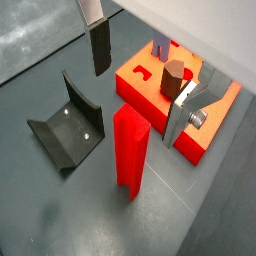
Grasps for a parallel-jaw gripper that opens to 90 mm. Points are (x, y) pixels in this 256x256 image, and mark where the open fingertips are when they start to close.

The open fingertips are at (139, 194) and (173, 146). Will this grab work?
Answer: No

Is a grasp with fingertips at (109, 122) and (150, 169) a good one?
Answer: Yes

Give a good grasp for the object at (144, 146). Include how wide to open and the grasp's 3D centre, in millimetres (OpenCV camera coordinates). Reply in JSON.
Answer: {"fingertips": [[107, 118], [158, 165]], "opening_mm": 82, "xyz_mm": [8, 12, 197]}

